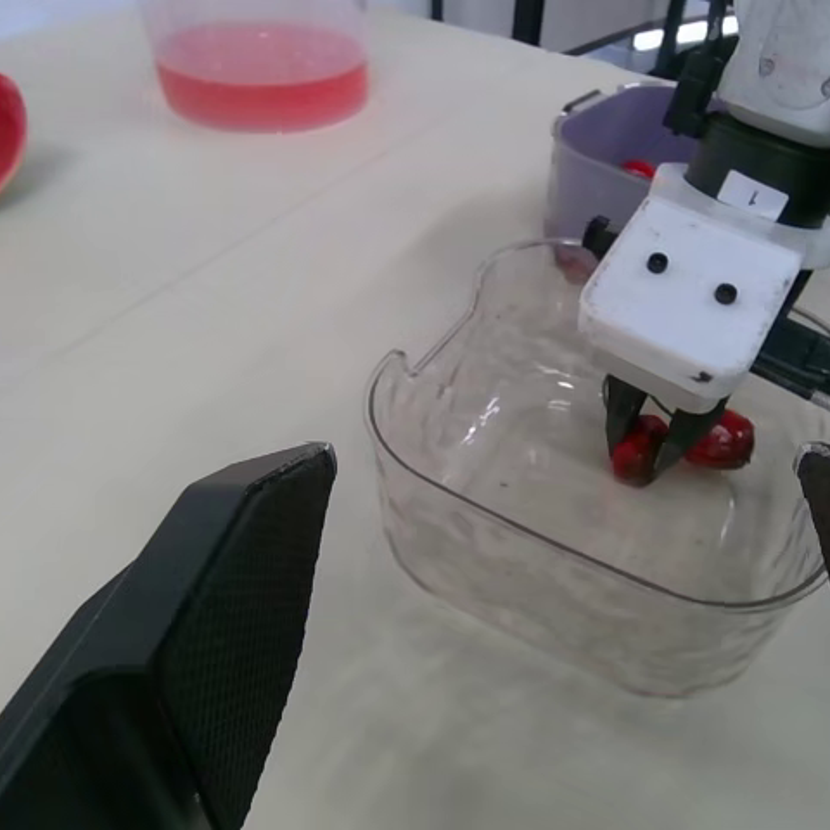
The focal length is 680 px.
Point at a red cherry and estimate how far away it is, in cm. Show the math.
Position in the image: (728, 445)
Edges: (708, 467), (751, 422)
Apparent span = √((751 − 708)² + (467 − 422)²) = 62 px
Physical span ≈ 2.7 cm
Distance = focal length × physical span ÷ apparent span = 680 × 2.7 ÷ 62 = 29.6 cm
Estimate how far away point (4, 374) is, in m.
0.304
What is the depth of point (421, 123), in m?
0.545
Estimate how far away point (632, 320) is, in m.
0.168
